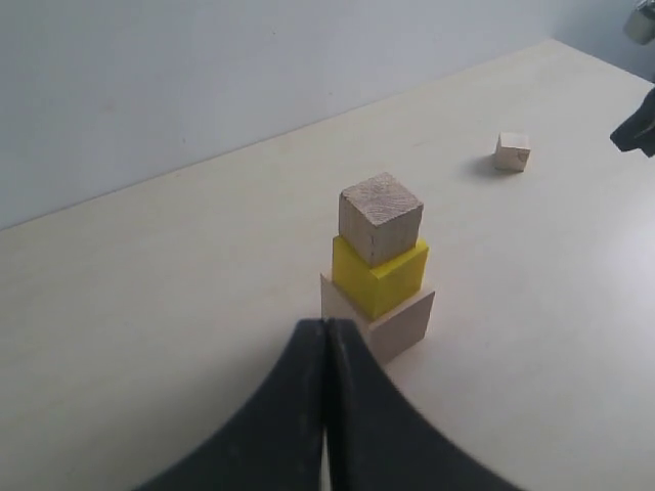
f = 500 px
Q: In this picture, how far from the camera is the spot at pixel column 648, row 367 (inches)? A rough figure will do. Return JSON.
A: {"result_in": 20}
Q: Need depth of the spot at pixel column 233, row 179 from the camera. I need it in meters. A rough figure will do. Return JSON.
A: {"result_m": 0.73}
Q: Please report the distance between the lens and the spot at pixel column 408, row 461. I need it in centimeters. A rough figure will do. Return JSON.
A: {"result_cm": 6}
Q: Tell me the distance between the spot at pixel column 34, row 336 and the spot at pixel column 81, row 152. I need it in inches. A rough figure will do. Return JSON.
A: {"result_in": 9}
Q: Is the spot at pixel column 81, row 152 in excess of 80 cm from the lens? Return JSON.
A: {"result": false}
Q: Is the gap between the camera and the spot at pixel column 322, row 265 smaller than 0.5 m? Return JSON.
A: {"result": false}
